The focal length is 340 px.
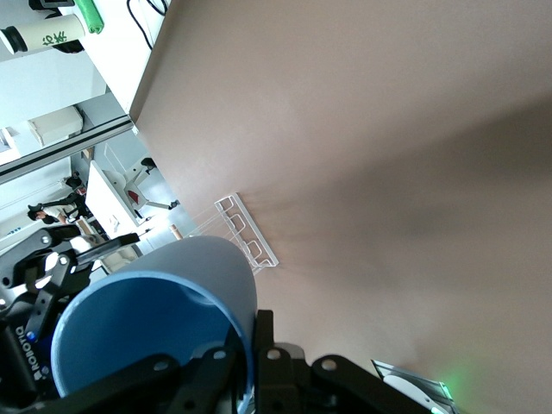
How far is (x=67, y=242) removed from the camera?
0.28m

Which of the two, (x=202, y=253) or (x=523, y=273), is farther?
(x=523, y=273)

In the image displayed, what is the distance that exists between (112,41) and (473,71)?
95.4cm

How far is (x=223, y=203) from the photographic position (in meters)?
0.97

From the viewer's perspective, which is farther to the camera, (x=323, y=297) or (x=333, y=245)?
(x=323, y=297)

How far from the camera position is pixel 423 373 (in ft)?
2.31

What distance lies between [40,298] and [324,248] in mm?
550

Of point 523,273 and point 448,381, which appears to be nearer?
point 523,273

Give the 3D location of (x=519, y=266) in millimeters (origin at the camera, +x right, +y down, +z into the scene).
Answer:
(312, 75, 427)

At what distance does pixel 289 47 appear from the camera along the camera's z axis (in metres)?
0.51

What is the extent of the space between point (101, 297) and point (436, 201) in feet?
1.43

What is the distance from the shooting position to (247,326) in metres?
0.13

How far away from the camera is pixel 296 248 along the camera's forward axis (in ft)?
2.67

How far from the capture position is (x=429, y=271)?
1.777 feet

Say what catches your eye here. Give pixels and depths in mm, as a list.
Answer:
- cup [146,320]: 186 mm

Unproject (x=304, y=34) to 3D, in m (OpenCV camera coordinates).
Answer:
(0.038, -0.250, 0.475)

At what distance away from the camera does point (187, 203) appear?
47.14 inches

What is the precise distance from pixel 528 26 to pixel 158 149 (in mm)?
1043
